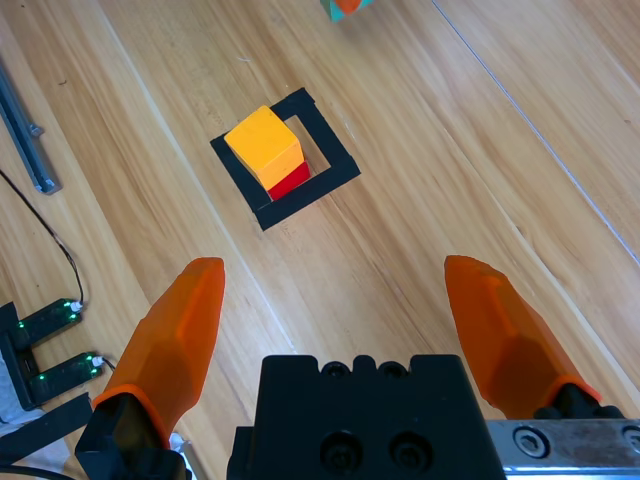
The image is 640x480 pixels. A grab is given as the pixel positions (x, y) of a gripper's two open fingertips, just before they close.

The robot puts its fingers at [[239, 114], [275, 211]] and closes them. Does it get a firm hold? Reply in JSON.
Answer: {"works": true}

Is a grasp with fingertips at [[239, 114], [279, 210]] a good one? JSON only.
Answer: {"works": true}

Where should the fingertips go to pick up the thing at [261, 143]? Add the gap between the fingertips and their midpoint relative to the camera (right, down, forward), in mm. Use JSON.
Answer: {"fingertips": [[237, 180], [298, 130]], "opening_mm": 62, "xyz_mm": [-40, -73, 307]}

